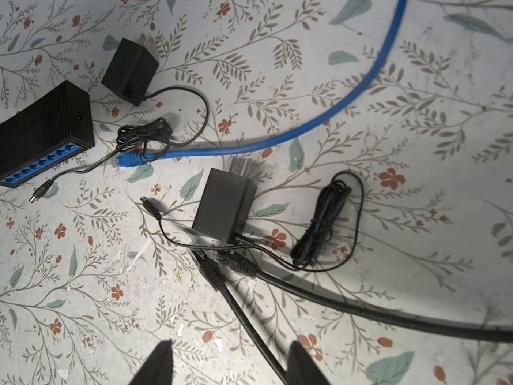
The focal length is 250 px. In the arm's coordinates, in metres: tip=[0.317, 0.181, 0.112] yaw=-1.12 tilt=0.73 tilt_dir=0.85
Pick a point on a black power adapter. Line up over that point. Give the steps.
Black power adapter: at (229, 191)
Where the gripper would land: (272, 310)
Error right in the image: about -0.025 m
Error up in the image: about 0.084 m
Image right, in the arm's axes = (cos(yaw), sin(yaw)) = (cos(-1.12), sin(-1.12)) = (0.436, -0.900)
Image up, in the arm's axes = (-sin(yaw), cos(yaw)) = (0.900, 0.436)
Move = error right * image right + error up * image up = -0.025 * (0.436, -0.900) + 0.084 * (0.900, 0.436) = (0.065, 0.059) m
Target = tip + move = (0.317, 0.181) + (0.065, 0.059) = (0.382, 0.240) m
Distance to move = sqrt(0.065^2 + 0.059^2) = 0.088 m
Already lined up (within 0.02 m)? 0.088 >= 0.02, so no
